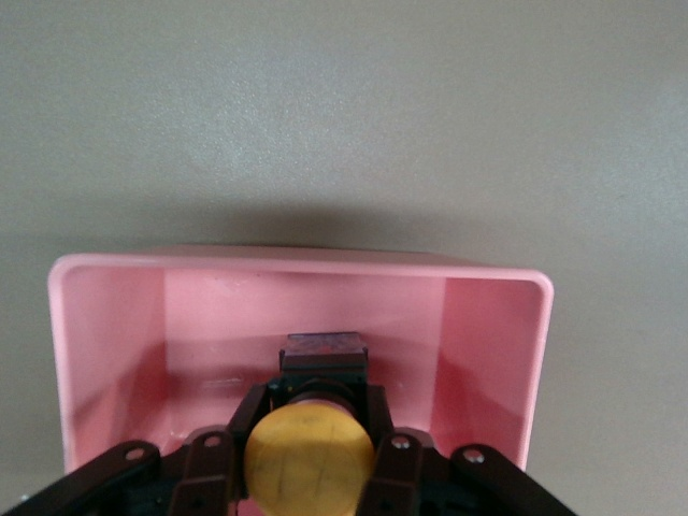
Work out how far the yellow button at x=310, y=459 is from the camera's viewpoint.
11.4 cm.
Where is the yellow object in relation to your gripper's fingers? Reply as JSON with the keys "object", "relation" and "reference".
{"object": "yellow object", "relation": "between", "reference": "black gripper fingers"}
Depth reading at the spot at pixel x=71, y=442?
11.7 cm.
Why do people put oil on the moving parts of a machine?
Oil reduces friction, so the parts move smoothly and wear out more slowly.
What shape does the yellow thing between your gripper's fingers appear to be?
Round, like a disc
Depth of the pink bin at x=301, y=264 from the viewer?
12.5 cm.
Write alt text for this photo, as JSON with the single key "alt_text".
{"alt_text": "A black robot gripper with a round yellow object between its fingers, over a pink bin on a plain grey surface."}
